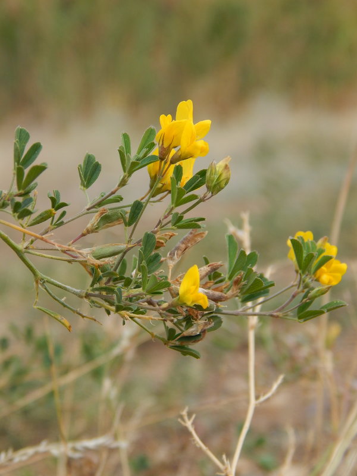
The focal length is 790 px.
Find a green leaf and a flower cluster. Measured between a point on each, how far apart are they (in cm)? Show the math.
Green leaf: at (231, 251), depth: about 22.5 cm
Flower cluster: at (178, 146), depth: about 20.9 cm
Gap across the image: about 3.2 cm
Depth gap = 22.5 - 20.9 = 1.6 cm
Distance = sqrt(gap across the image^2 + depth gap^2) = sqrt(3.2^2 + 1.6^2) = 3.6 cm
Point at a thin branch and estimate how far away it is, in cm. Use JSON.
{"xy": [271, 391], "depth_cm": 26.5}
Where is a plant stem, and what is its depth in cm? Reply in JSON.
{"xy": [250, 391], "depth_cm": 27.3}
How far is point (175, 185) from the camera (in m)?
0.203
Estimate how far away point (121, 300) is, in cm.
20.1
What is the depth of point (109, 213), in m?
0.212
